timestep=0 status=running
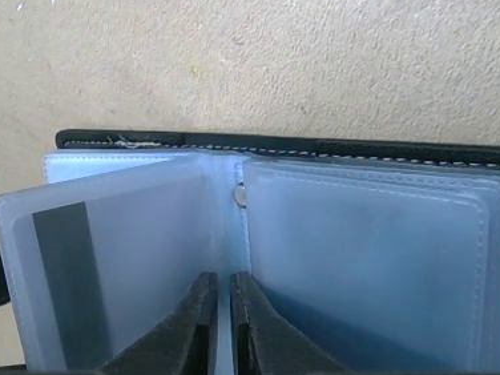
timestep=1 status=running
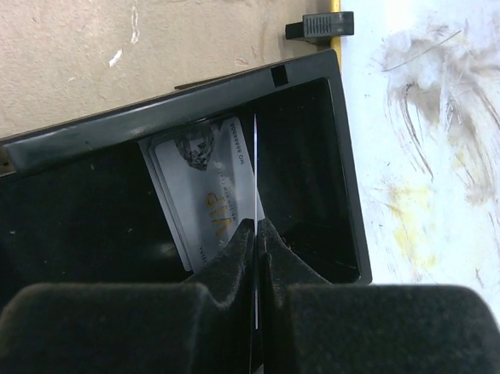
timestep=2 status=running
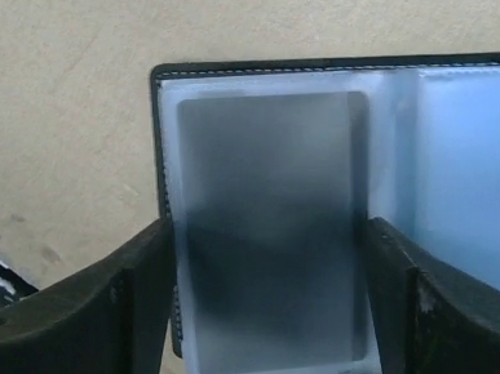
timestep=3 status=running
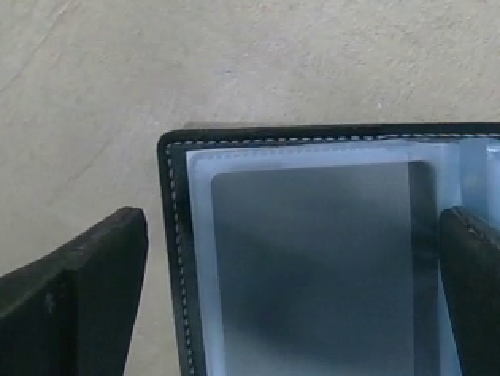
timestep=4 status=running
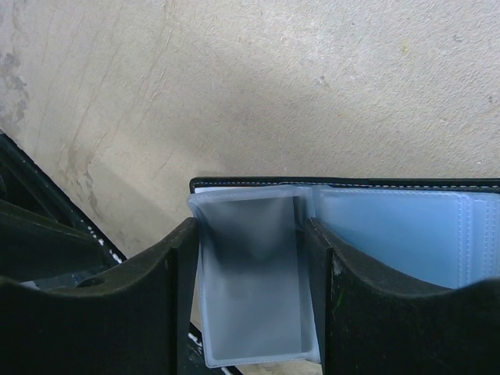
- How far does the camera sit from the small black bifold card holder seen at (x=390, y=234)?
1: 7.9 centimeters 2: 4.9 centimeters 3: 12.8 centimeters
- 3: 12.8 centimeters
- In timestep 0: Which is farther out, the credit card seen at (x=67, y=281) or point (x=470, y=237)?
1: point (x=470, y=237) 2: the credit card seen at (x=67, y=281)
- 2: the credit card seen at (x=67, y=281)
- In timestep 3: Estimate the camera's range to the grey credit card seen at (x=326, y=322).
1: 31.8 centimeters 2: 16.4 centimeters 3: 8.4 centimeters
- 2: 16.4 centimeters
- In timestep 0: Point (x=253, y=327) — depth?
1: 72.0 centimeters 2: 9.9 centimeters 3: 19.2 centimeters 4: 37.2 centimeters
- 2: 9.9 centimeters
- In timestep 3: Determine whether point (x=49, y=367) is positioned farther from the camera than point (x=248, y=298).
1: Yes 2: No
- 2: No
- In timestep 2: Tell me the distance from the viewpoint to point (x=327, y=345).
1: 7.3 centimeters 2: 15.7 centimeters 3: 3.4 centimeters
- 2: 15.7 centimeters
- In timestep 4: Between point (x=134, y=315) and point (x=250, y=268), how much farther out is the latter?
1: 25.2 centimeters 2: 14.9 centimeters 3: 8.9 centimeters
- 3: 8.9 centimeters
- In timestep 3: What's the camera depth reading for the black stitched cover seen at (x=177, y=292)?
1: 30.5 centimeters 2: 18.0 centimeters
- 2: 18.0 centimeters
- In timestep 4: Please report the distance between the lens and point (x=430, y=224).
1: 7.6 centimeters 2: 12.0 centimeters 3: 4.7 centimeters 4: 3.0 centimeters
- 2: 12.0 centimeters
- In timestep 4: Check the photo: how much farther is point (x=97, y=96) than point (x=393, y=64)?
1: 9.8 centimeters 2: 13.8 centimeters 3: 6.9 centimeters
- 1: 9.8 centimeters
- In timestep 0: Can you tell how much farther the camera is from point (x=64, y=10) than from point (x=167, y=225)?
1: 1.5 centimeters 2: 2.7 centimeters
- 2: 2.7 centimeters
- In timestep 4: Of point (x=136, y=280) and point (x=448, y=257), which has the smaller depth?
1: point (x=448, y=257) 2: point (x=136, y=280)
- 2: point (x=136, y=280)
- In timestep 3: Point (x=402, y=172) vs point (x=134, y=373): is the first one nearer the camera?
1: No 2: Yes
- 2: Yes
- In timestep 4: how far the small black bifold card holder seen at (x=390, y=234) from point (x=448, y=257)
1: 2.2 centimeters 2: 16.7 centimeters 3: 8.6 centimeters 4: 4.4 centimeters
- 1: 2.2 centimeters
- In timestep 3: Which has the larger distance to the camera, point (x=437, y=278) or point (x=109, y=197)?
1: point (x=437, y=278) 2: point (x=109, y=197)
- 2: point (x=109, y=197)
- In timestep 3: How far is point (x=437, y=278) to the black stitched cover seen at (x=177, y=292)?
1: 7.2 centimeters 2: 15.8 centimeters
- 1: 7.2 centimeters
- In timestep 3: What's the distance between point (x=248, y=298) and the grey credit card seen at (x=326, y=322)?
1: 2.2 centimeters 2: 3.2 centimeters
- 1: 2.2 centimeters
